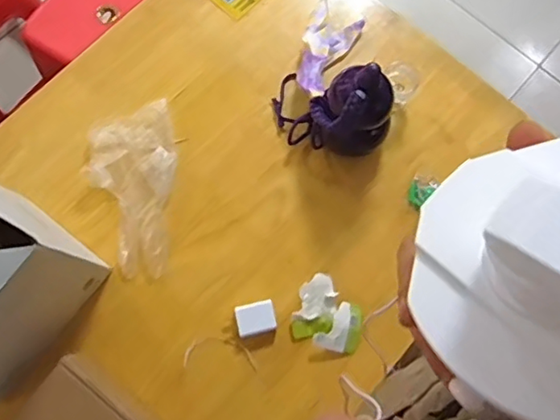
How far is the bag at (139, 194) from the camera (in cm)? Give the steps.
Endpoints: (156, 100), (155, 278)
Actual size ≈ 23.3 cm
Size in pixels = √((156 - 155)² + (278 - 100)²) = 178 px
Focal length ≈ 570 px
Distance from the camera = focal length × actual size / size in pixels = 570 × 23.3 / 178 = 74.6 cm
